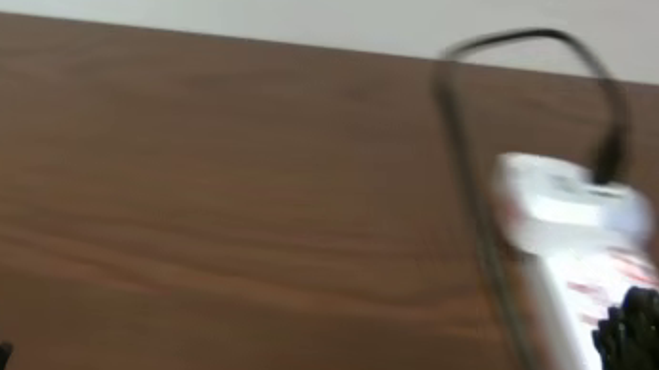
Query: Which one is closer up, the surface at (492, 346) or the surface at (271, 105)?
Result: surface at (492, 346)
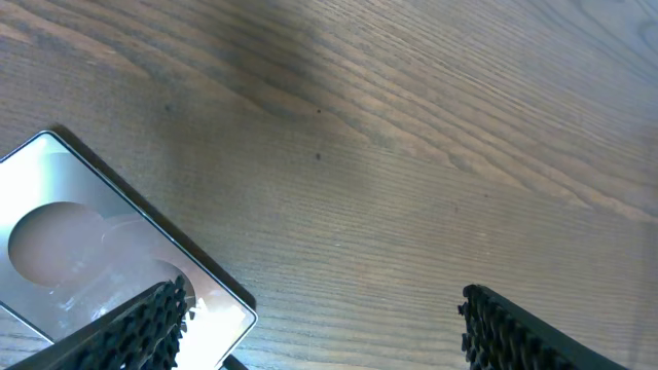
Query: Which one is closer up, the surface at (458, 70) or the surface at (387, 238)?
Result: surface at (387, 238)
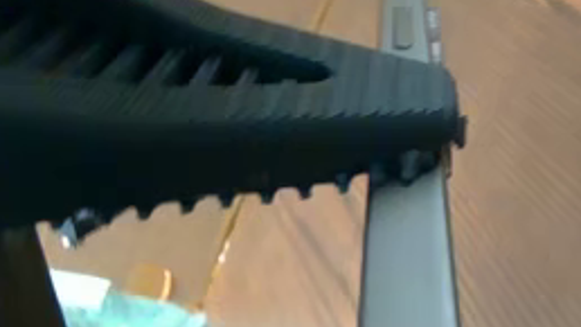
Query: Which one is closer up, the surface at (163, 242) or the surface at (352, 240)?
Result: surface at (352, 240)
